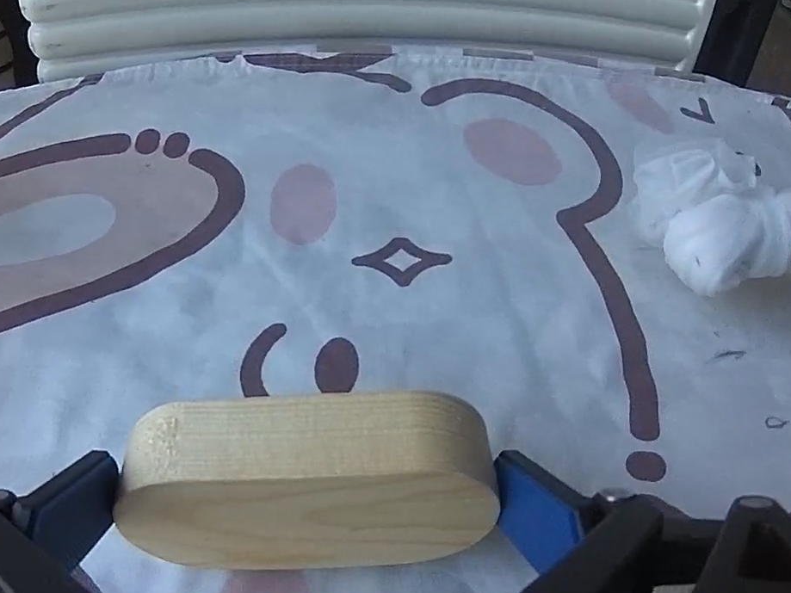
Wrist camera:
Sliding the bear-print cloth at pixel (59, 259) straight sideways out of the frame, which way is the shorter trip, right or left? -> left
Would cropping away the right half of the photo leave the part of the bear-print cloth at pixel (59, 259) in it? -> yes
